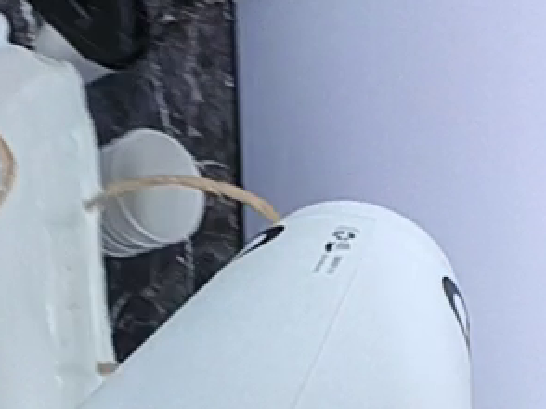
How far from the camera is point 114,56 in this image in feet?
0.69

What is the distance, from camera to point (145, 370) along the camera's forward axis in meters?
0.09

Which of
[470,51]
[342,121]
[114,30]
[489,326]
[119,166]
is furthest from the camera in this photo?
[342,121]

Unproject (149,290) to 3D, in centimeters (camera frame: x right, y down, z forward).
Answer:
(-12.8, 8.9, 64.4)

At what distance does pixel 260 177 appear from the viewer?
0.82 metres

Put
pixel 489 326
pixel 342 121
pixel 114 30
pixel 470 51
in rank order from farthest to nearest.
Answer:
pixel 342 121 → pixel 470 51 → pixel 489 326 → pixel 114 30

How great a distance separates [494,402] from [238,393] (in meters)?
0.56

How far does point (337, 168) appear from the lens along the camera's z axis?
0.75 m

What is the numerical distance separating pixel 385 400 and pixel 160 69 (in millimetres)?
693

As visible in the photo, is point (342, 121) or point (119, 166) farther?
point (342, 121)

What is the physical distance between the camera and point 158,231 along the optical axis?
452 millimetres

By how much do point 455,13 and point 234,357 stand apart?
0.69 meters

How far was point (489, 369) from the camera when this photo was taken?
0.58 m

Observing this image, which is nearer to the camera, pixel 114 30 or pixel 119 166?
pixel 114 30

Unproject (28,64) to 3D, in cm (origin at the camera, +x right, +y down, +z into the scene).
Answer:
(-10.9, -6.6, 27.2)

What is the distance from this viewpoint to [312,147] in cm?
77.8

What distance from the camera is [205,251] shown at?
72.4 cm

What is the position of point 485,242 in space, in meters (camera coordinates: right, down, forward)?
(0.215, 0.034, 0.619)

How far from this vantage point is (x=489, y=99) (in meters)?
0.65

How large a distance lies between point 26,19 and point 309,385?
611 mm

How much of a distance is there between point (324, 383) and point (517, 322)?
1.800 feet

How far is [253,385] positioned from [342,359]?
0.058ft

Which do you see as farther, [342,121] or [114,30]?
[342,121]
